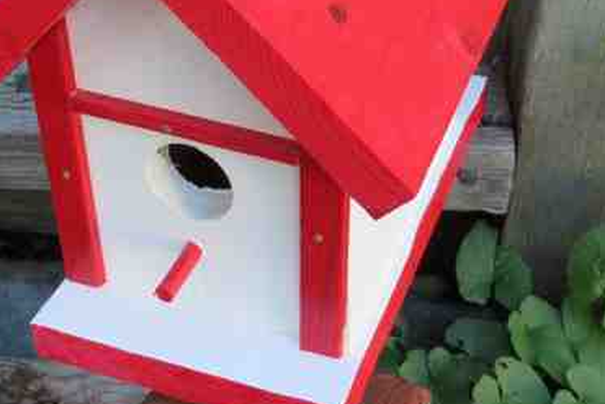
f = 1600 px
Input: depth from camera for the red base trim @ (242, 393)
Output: approx. 69.1 centimeters
